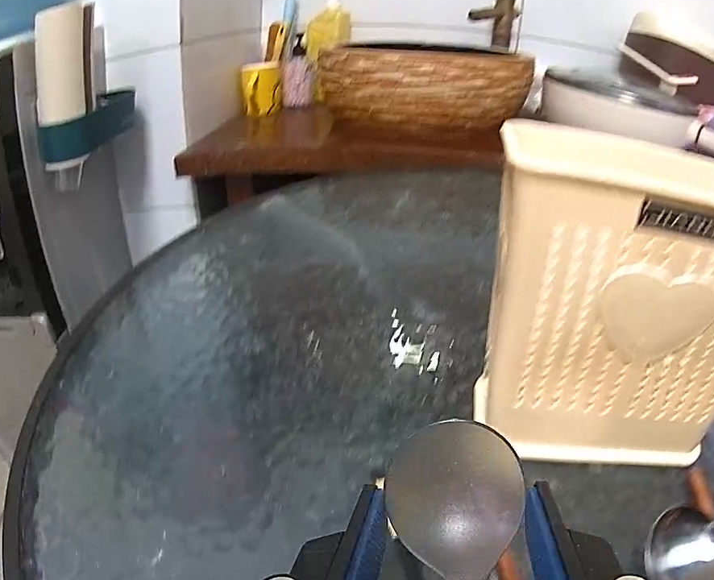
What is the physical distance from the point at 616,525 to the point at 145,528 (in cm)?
23.7

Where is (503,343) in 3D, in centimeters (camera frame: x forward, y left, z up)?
(20.5, -6.3, -2.3)

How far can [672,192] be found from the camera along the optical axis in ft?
0.486

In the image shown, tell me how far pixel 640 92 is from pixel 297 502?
79.1 centimetres

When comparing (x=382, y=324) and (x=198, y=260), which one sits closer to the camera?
(x=382, y=324)

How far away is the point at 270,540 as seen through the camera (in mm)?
206

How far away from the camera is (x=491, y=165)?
702mm

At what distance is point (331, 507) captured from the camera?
0.727 ft

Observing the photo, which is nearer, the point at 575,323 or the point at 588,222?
the point at 588,222

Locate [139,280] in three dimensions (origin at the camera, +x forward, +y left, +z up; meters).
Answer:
(0.419, 0.199, 0.014)

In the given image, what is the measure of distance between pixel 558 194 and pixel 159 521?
0.763 ft

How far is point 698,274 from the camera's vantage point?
0.163 m

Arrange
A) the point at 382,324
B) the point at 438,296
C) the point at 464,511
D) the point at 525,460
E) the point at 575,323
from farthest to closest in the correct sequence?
the point at 438,296 > the point at 382,324 > the point at 525,460 > the point at 575,323 > the point at 464,511

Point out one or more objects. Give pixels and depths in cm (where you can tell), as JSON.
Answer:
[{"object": "woven basin", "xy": [428, 85], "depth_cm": 69.4}, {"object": "shiny metal spoon", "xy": [686, 553], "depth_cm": 15.6}, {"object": "grey spoon", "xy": [456, 512], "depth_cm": 12.0}, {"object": "wooden counter", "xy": [331, 142], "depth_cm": 76.8}, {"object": "cream utensil holder", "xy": [629, 319], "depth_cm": 18.1}, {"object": "round glass bench", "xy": [202, 359]}]

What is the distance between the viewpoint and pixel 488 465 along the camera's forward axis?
0.422ft

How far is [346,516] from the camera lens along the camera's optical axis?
0.216m

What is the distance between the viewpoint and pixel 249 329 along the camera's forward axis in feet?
1.137

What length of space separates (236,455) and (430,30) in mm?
1054
